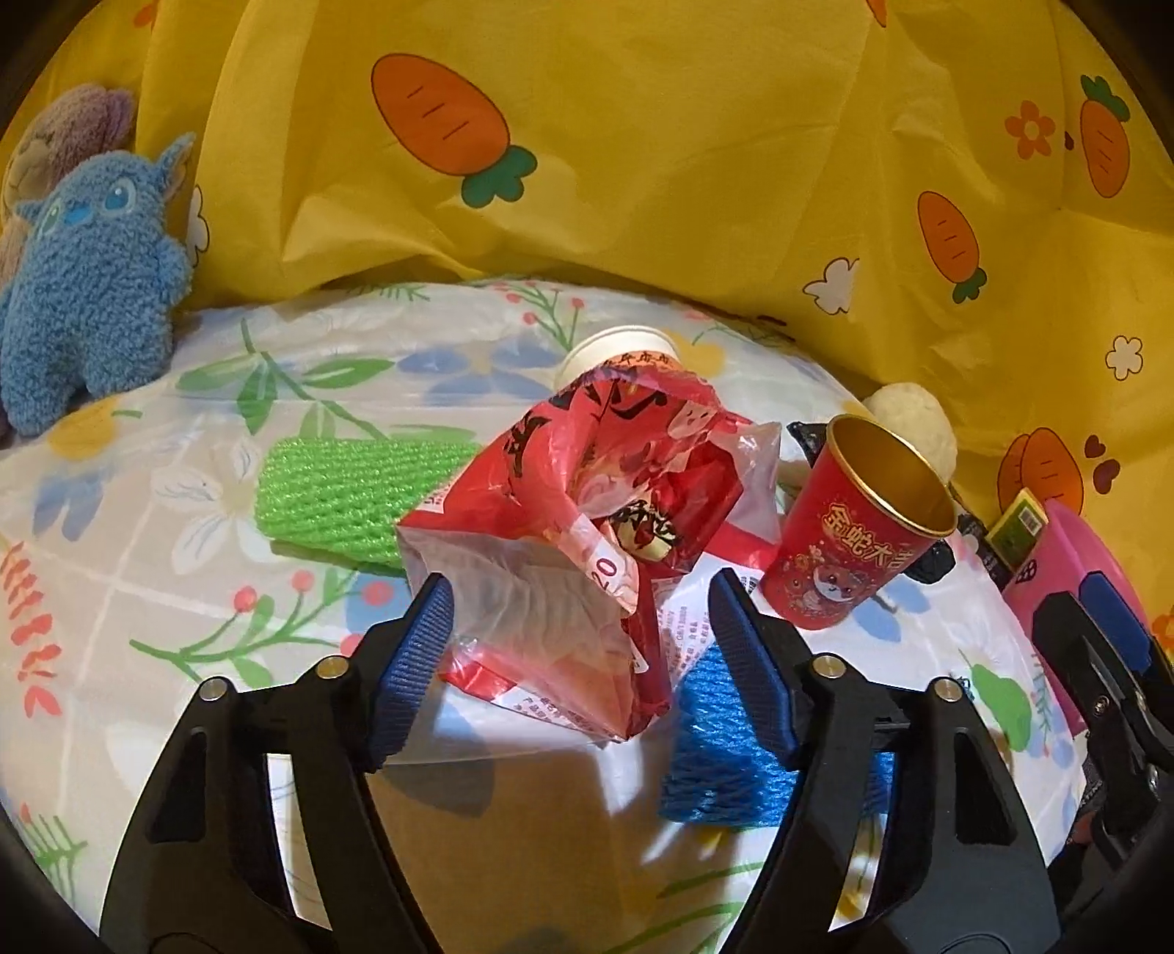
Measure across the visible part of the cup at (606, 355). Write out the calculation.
True size ≈ 5.7 cm
Edge pixels: (563, 363), (672, 344)
Apparent size = √((672 − 563)² + (363 − 344)²) = 111 px
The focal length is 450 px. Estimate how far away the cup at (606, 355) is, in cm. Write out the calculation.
Depth = focal length × true size / apparent size = 450 × 5.7 / 111 = 23.1 cm
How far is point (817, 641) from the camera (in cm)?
18.0
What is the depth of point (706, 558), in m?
0.172
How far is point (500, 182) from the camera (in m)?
0.312
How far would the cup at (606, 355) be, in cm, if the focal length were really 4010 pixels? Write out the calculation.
Depth = focal length × true size / apparent size = 4010 × 5.7 / 111 = 205.9 cm
